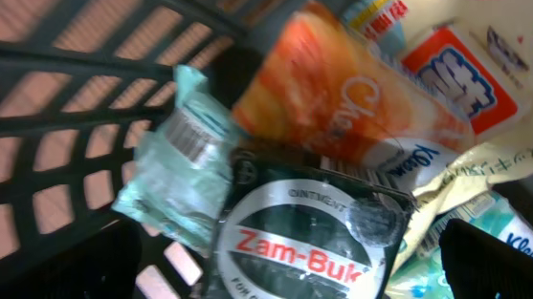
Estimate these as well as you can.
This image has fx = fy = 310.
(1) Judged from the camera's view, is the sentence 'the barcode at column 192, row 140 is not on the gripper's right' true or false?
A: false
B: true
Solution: B: true
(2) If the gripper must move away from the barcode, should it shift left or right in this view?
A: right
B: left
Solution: A: right
